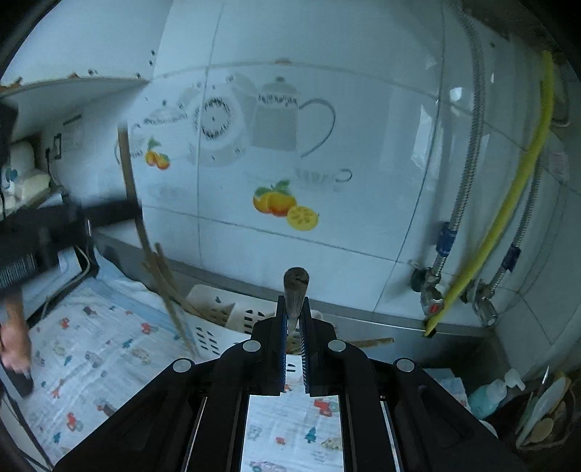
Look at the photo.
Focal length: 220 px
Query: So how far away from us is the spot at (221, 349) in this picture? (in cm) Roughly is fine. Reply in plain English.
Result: The camera is separated from the spot at (221, 349) by 30 centimetres.
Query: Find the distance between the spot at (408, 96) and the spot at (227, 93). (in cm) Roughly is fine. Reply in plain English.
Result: The spot at (408, 96) and the spot at (227, 93) are 24 centimetres apart.
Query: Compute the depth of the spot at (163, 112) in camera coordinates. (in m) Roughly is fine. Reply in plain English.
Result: From the viewpoint of this photo, the spot at (163, 112) is 0.28 metres away.
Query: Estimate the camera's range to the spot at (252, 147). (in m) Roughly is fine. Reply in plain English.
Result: Looking through the camera, the spot at (252, 147) is about 0.28 metres away.
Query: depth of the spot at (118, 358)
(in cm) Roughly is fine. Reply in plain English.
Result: Along the camera's viewing axis, the spot at (118, 358) is 29 centimetres out.
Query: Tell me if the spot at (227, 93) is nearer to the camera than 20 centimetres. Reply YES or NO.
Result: NO
